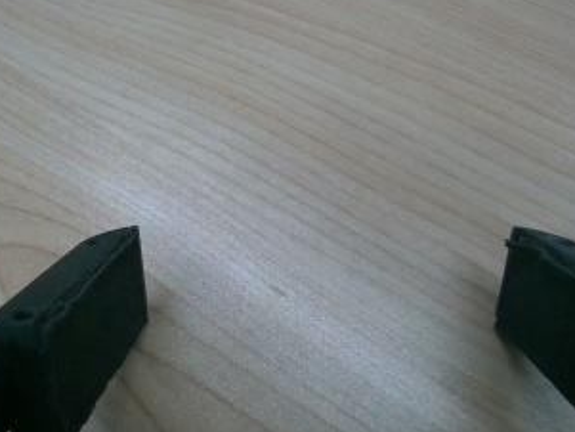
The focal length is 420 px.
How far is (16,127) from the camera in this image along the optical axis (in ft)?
0.418

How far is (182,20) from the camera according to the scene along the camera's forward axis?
150 mm

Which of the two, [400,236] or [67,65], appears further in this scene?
[67,65]

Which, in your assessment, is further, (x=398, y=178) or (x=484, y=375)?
(x=398, y=178)

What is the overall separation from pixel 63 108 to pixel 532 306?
13.8 cm

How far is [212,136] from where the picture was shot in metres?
0.125

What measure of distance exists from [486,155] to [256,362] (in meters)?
0.087

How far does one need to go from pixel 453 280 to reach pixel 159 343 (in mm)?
74

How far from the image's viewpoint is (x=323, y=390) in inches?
3.67

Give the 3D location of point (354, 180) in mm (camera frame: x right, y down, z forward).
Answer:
(19, -10, 118)

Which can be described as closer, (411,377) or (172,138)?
(411,377)

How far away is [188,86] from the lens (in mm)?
134

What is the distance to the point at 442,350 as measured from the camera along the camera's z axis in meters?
0.097

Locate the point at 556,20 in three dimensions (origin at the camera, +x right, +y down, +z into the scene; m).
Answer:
(0.098, -0.071, 0.150)

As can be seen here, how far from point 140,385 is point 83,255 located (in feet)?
0.129

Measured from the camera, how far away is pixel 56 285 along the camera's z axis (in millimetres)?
62

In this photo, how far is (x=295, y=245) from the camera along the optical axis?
0.109 meters

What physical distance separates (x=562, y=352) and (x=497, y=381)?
0.025 meters

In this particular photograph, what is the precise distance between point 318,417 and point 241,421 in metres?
0.017

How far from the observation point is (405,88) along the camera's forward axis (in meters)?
0.134

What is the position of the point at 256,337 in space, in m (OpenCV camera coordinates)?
(-0.007, 0.029, 0.099)
